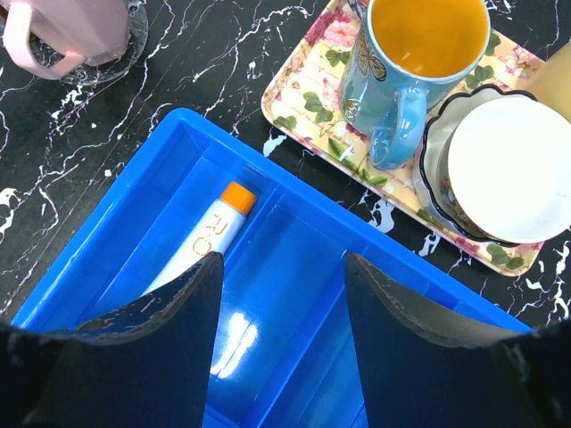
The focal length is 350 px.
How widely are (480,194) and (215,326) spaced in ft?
0.743

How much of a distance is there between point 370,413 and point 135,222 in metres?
0.232

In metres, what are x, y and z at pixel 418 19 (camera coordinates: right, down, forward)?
(0.101, -0.155, 0.270)

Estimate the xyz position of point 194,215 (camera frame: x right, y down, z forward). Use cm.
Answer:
(-8.5, -0.2, 31.7)

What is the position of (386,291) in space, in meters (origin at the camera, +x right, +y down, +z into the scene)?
(0.028, 0.021, 0.100)

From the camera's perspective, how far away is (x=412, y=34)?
28.3cm

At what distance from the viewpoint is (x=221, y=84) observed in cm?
34.2

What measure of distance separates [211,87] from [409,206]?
0.224m

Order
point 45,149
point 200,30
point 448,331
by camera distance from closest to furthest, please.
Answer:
1. point 448,331
2. point 45,149
3. point 200,30

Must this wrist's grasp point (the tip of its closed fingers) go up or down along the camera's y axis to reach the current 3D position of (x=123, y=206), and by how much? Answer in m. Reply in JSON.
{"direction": "up", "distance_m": 0.027}

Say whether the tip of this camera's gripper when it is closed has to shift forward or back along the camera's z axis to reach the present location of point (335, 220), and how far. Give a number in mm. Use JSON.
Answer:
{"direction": "forward", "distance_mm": 98}

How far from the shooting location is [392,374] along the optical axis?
85mm

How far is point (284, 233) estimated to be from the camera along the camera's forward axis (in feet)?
1.049

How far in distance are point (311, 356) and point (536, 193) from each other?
23.0 centimetres

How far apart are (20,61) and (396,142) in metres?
0.265

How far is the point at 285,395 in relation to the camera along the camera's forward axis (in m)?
0.303

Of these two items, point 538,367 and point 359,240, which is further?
point 359,240

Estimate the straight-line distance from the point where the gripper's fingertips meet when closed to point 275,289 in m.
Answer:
0.170

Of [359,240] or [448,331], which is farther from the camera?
[359,240]

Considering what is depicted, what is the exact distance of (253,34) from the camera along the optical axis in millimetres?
351

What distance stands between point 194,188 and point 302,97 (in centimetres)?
13.7

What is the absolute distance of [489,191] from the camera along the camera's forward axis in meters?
0.268

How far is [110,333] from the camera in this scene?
0.067 metres

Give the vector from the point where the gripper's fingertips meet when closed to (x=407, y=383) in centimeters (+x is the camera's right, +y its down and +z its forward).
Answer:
(2.7, 1.6, -7.4)

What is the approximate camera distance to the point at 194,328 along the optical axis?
101mm

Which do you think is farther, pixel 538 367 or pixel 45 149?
pixel 45 149

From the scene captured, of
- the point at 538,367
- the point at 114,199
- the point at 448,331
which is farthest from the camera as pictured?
the point at 114,199
